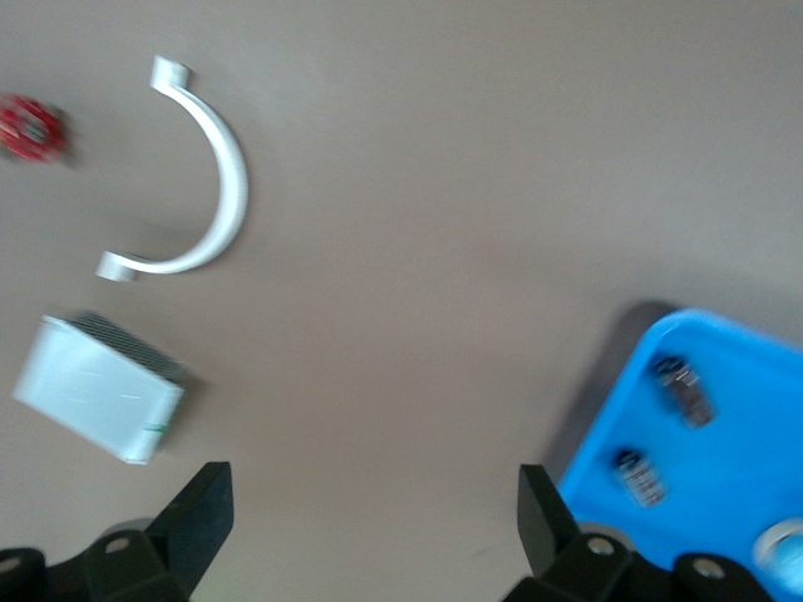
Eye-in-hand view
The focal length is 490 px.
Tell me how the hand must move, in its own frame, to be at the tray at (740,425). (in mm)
323 millimetres right, 74 millimetres down, 280 millimetres forward
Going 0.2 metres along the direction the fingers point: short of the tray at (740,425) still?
yep
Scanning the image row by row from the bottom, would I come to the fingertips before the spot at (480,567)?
nope
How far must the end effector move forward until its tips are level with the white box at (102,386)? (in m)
0.282 metres
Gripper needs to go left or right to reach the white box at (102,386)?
left
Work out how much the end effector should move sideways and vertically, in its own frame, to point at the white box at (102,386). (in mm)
272 millimetres left, 38 millimetres down
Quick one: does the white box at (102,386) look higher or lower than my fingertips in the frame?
higher
